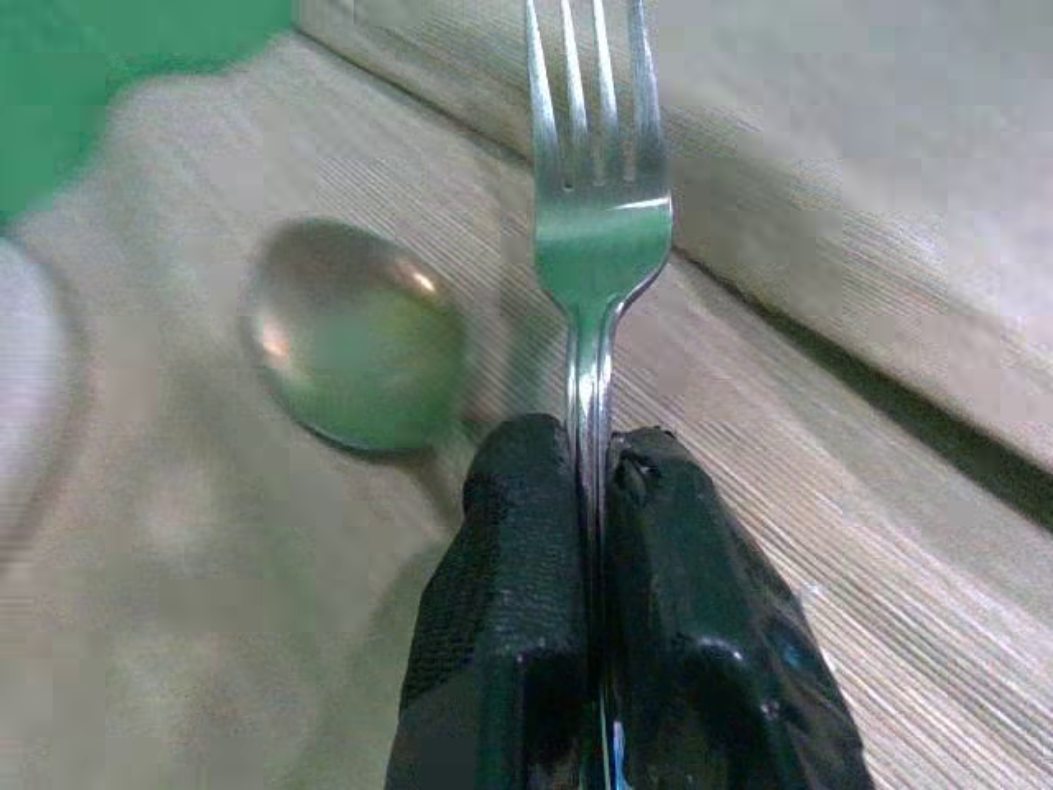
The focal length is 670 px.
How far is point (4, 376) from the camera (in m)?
0.137
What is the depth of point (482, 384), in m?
0.135
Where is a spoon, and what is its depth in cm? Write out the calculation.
Position in the image: (356, 336)
Opposite edges: (319, 435), (396, 246)
Apparent size = sqrt((396 - 319)**2 + (435 - 246)**2) = 204 px
Actual size ~ 4.8 cm
Depth = focal length * actual size / apparent size = 670 * 4.8 / 204 = 15.8 cm
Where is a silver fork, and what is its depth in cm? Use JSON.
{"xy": [601, 213], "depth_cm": 11.4}
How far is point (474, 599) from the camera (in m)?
0.062
